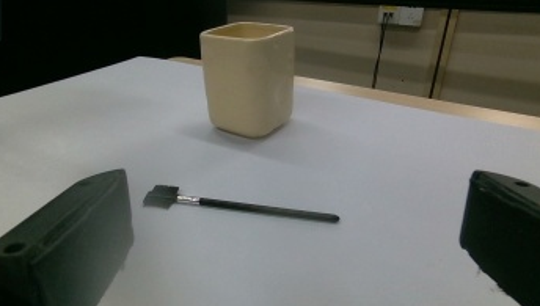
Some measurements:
**Question:** Now find how far point <333, 145> is from point <218, 57>. (in millimetres)
**Answer:** roughly 153 millimeters

**Question:** Now find how far point <333, 69> is from point <229, 149>. (in millimetres)
**Answer:** roughly 1383 millimeters

**Question:** Now find how far point <539, 21> is from point <121, 101>. (in millimetres)
**Answer:** roughly 1422 millimeters

